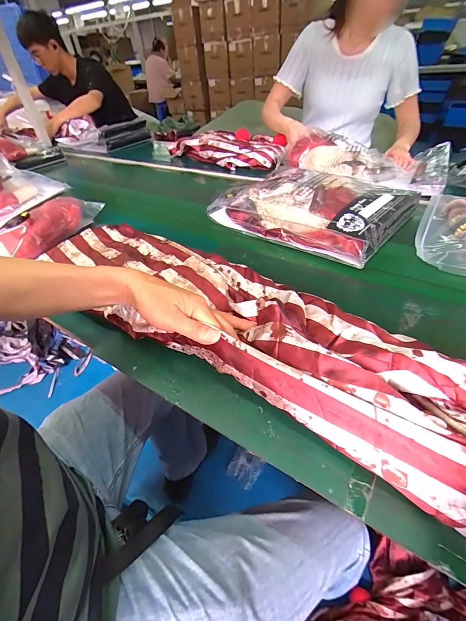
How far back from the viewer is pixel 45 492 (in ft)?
0.92

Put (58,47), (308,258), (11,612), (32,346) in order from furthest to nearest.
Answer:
(58,47) > (32,346) > (308,258) > (11,612)

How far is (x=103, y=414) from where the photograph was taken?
54.7 centimetres

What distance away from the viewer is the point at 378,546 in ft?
2.48

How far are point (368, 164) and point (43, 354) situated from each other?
1544 mm

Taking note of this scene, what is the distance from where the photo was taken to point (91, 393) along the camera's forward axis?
566mm

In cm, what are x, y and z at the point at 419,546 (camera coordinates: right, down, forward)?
(15.8, 20.0, 24.8)

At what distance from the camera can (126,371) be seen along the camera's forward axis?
410 mm

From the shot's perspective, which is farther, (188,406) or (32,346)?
(32,346)

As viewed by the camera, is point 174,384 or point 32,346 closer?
point 174,384

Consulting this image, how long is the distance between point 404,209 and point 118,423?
717mm

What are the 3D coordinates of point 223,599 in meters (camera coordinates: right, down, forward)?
(-0.011, 0.333, 0.337)

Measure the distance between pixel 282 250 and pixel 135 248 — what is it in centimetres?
30.2

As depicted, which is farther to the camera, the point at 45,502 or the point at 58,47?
the point at 58,47

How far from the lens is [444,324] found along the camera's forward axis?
41.7 centimetres

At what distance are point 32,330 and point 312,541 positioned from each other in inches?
61.71

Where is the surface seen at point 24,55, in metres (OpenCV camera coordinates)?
(-1.398, -1.707, 1.957)

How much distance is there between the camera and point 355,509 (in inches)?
10.66

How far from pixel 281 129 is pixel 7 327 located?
1535mm

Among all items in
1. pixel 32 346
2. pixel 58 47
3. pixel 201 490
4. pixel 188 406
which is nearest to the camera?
pixel 188 406

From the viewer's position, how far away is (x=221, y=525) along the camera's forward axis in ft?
1.41

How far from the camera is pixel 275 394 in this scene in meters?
0.31

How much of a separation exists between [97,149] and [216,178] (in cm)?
77.6
